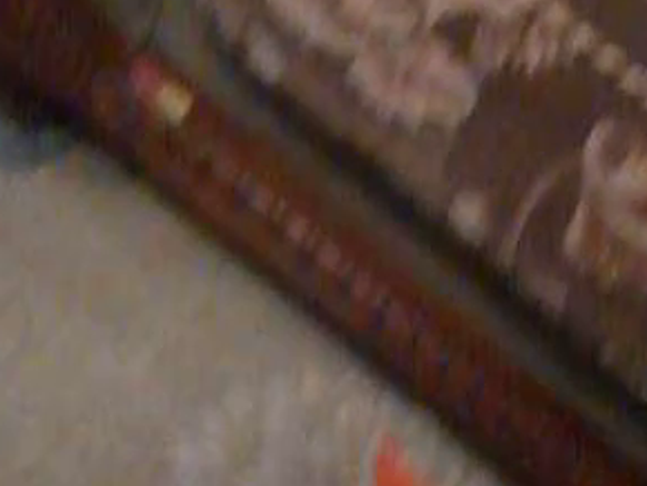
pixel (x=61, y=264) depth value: 0.764 meters.
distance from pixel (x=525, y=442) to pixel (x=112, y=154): 0.518 meters.
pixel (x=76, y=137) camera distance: 0.869 meters.
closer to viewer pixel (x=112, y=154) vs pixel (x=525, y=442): Pixel (x=525, y=442).
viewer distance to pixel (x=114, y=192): 0.847 meters.
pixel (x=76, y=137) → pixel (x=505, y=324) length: 0.493 meters.
